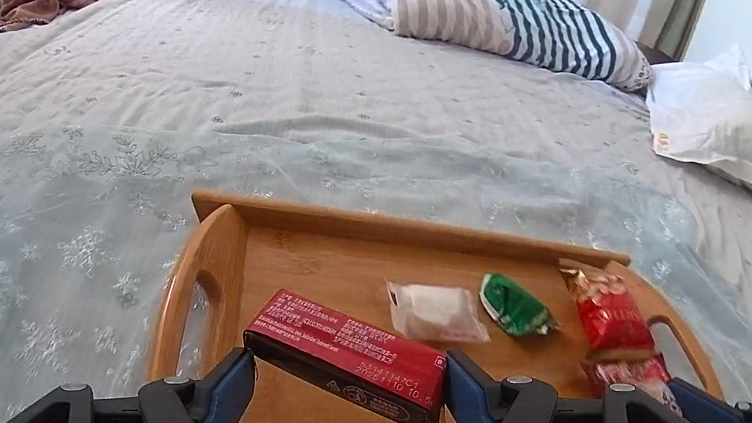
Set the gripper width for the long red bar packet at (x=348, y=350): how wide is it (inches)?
Something like 1.0 inches.
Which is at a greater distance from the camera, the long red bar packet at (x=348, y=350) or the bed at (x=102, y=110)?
The bed sits farther back.
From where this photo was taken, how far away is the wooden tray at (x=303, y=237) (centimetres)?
Its depth is about 32.6 centimetres.
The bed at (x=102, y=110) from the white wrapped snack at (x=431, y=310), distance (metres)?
The distance is about 0.390 metres.
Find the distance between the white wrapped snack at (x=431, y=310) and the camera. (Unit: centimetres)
27.4 centimetres or so.
